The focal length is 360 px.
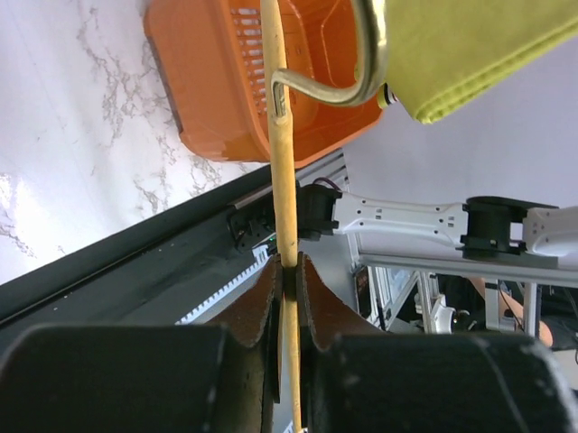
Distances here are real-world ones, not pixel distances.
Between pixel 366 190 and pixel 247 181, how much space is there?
36.9 centimetres

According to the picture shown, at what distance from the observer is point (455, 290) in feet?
5.19

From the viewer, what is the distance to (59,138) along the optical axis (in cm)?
38.2

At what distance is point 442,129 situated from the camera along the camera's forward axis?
726 mm

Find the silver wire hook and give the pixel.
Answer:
[360,82]

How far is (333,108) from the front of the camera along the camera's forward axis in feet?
2.34

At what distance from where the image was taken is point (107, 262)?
428mm

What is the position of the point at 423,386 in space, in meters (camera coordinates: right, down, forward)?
(0.011, 0.015, 0.031)

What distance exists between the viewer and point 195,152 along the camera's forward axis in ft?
1.68

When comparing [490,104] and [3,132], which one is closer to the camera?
[3,132]

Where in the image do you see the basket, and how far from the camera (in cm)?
(226,90), 39.1 cm

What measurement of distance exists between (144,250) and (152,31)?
28.0cm

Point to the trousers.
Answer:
(470, 45)

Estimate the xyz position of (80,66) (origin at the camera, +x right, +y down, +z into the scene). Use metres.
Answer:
(-0.243, -0.172, 0.398)

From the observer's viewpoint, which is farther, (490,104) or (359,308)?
(359,308)

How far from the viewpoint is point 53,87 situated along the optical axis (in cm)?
37.7

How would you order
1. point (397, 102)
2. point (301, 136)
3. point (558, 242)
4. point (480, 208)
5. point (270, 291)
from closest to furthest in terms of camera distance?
1. point (270, 291)
2. point (558, 242)
3. point (480, 208)
4. point (301, 136)
5. point (397, 102)

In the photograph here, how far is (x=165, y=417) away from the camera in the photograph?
2.9 centimetres

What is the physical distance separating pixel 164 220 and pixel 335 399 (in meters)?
0.49

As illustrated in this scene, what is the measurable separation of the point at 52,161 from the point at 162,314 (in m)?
0.23
